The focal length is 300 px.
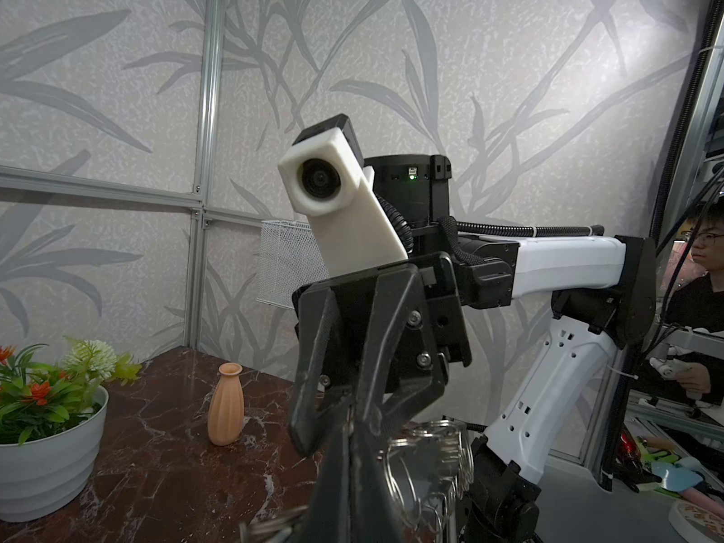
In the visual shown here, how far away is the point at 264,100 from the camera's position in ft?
2.54

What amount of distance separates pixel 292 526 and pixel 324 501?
11.7cm

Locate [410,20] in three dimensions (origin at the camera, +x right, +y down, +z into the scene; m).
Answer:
(0.105, -0.516, 0.673)

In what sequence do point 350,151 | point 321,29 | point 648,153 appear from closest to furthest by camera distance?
1. point 350,151
2. point 648,153
3. point 321,29

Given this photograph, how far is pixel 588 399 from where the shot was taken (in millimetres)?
654

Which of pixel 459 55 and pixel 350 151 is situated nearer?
pixel 350 151

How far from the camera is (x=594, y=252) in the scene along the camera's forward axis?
0.35 meters

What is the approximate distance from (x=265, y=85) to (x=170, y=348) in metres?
0.71

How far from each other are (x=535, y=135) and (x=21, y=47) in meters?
0.91

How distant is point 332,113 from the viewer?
73.7 centimetres

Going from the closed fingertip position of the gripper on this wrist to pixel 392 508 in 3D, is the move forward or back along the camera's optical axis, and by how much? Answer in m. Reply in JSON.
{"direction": "back", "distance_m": 0.027}

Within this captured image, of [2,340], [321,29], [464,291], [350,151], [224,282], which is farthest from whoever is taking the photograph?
[224,282]

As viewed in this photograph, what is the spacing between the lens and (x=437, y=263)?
0.18 m

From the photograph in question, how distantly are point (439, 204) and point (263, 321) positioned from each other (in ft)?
2.29

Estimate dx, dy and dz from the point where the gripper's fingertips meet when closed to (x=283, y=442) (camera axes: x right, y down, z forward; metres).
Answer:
(-0.144, 0.250, 0.476)

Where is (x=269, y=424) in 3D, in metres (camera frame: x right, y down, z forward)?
(-0.188, 0.287, 0.605)

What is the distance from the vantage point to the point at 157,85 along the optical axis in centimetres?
66.2

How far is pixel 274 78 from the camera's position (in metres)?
0.76

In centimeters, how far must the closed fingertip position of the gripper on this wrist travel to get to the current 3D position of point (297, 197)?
11.3

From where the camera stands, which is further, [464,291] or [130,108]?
[130,108]

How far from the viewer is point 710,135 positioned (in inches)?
21.94

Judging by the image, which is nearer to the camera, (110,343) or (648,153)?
(648,153)

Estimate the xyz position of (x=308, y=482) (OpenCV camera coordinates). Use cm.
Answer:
(-8.9, 32.2, 49.6)

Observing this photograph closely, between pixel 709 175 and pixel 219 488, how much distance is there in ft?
3.11

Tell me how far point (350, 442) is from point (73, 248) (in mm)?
738

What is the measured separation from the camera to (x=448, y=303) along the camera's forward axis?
181 mm

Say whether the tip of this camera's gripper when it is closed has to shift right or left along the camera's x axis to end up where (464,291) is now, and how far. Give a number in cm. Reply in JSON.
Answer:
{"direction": "right", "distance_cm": 9.2}
